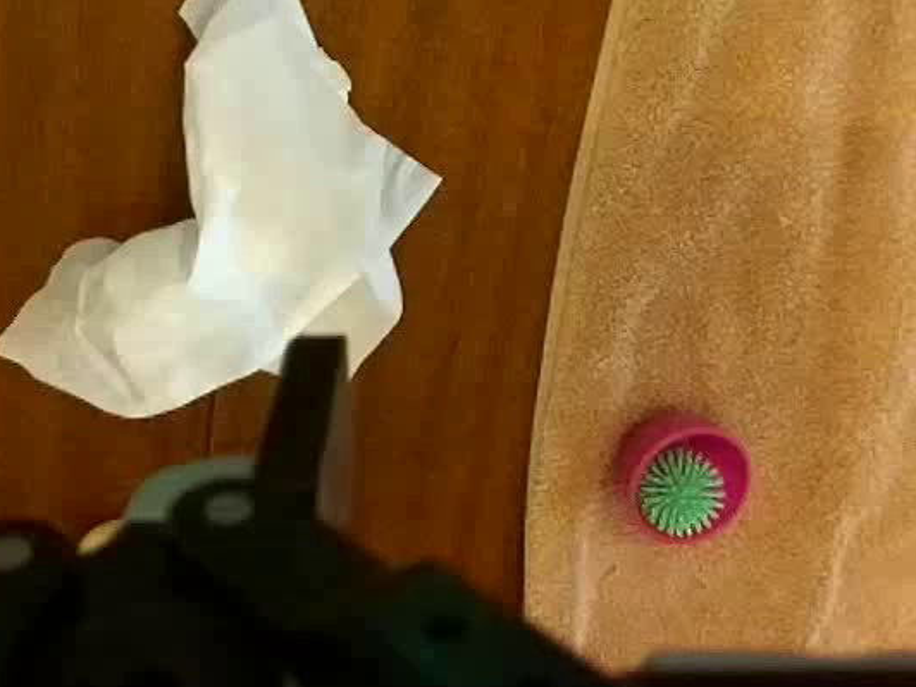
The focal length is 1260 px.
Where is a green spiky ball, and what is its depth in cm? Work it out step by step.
Pixel: (680, 489)
Edges: (663, 532), (701, 455)
Size in pixels = sqrt((701 - 663)**2 + (532 - 455)**2) = 86 px
Physical size ~ 3.9 cm
Distance = focal length * physical size / size in pixels = 1260 * 3.9 / 86 = 57.1 cm
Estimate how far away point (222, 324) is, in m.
0.456
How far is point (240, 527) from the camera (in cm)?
11.2
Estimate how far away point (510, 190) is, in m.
0.528
